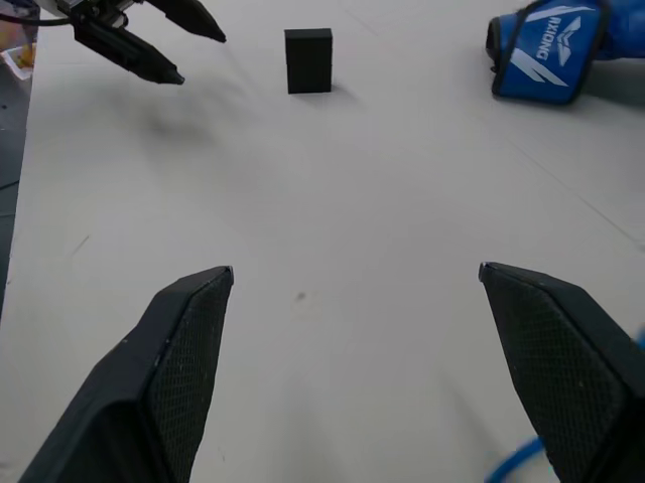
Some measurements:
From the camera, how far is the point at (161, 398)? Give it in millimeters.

60 mm

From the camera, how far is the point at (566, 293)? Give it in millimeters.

74 mm

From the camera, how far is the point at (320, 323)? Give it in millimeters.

221 mm

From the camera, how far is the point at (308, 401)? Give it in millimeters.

182 mm

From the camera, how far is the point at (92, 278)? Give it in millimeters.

243 mm

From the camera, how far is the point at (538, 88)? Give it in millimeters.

361 mm

